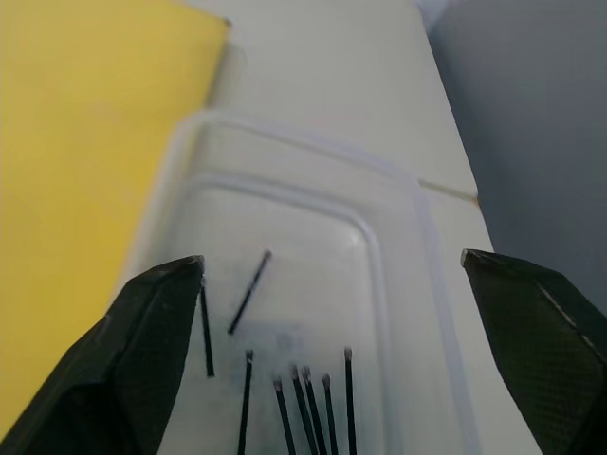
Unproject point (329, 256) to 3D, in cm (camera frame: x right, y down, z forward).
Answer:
(1.5, 1.6, 22.3)

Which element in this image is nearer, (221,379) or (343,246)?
(221,379)

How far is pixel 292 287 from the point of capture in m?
0.20

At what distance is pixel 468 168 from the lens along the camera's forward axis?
346 millimetres

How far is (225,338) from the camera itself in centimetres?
17.6

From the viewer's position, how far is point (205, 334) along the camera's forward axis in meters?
0.17

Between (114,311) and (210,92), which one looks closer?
(114,311)

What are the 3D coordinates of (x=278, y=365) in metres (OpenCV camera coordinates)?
(-0.013, 0.065, 0.179)

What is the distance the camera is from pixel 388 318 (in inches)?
8.45

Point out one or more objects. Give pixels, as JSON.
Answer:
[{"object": "tray", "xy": [398, 246]}]

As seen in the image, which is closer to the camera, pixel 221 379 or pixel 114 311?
pixel 114 311

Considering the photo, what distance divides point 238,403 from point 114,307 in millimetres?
113

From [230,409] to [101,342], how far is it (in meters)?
0.12

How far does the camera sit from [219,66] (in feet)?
0.92

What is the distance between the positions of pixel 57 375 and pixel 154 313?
17 millimetres

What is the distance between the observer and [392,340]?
207mm

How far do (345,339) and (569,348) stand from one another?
14.2 cm

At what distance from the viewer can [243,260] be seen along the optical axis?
20.0 centimetres
